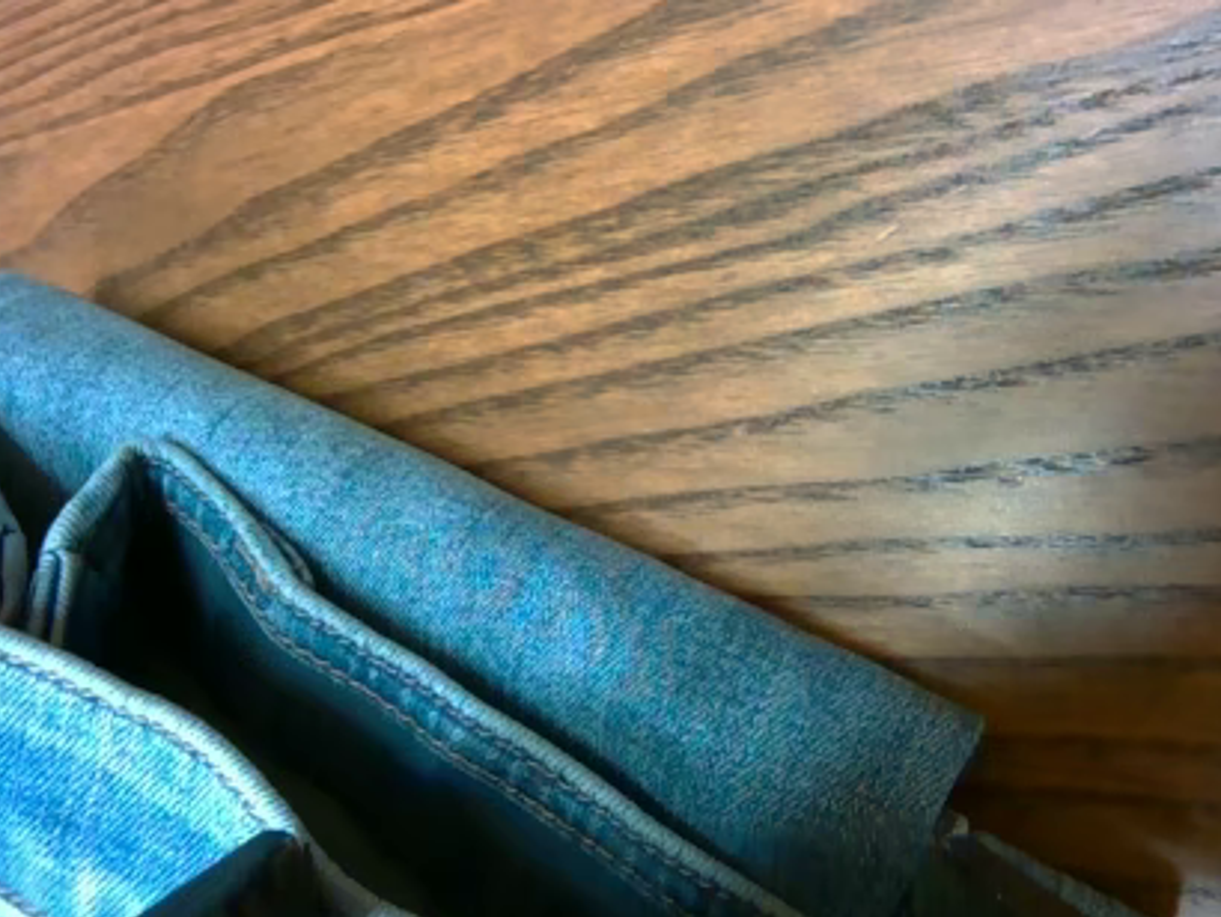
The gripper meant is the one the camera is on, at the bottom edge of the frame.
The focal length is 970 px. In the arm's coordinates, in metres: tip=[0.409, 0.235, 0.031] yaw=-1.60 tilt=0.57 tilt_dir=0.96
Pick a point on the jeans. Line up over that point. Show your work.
Jeans: pixel (165, 623)
Where the gripper would land: (657, 842)
Error right in the image ≈ -0.085 m
Error up in the image ≈ 0.014 m
Image right, in the arm's axes = (cos(yaw), sin(yaw)) = (cos(-1.60), sin(-1.60)) = (-0.029, -1.000)
Image up, in the arm's axes = (-sin(yaw), cos(yaw)) = (1.000, -0.029)
Move = error right · image right + error up · image up = -0.085 · (-0.029, -1.000) + 0.014 · (1.000, -0.029) = (0.016, 0.085) m
Goal = tip + move = (0.409, 0.235) + (0.016, 0.085) = (0.425, 0.320) m
Distance to move = √(0.016² + 0.085²) = 0.086 m
Lined up already (within 0.02 m)? 0.086 ≥ 0.02, so no
